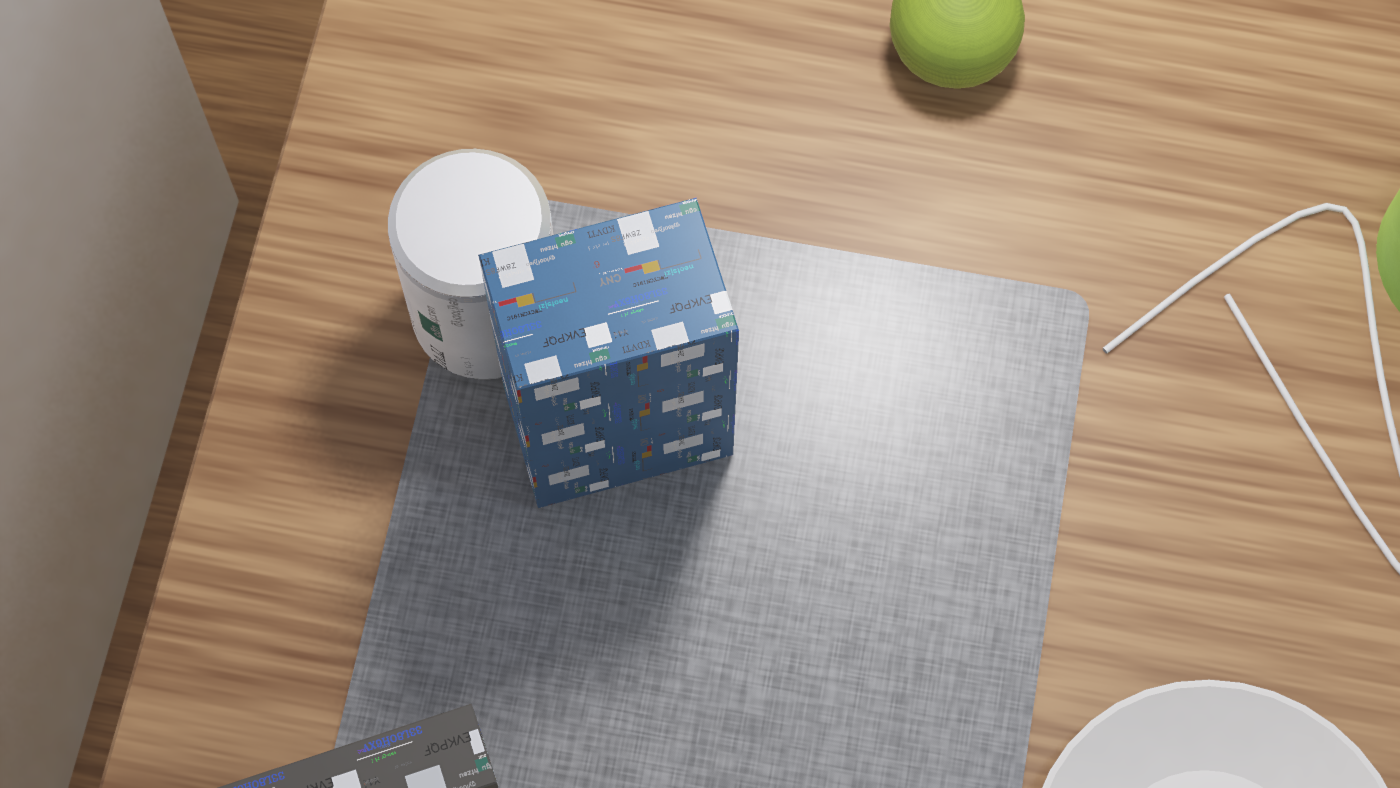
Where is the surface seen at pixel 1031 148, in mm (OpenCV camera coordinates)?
(168, -125, 1256)

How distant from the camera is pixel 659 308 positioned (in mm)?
1050

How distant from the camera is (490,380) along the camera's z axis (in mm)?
1208

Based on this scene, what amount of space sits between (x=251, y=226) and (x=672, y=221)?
1040 mm

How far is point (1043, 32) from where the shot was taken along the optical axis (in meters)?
1.280

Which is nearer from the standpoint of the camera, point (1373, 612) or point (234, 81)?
point (1373, 612)

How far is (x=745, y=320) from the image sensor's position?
48.02 inches

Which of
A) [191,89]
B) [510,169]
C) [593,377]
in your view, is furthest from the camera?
[191,89]

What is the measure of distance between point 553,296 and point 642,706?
0.214 meters

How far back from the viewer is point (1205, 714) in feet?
3.719

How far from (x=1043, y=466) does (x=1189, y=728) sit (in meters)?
0.145

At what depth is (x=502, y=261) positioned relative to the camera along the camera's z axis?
105.8cm

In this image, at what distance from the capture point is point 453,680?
1154 mm

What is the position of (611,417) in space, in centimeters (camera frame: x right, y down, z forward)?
(-3.9, 1.0, 109.9)

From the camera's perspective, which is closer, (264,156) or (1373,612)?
(1373,612)

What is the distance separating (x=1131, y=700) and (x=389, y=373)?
0.389m

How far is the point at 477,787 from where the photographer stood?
1087 mm
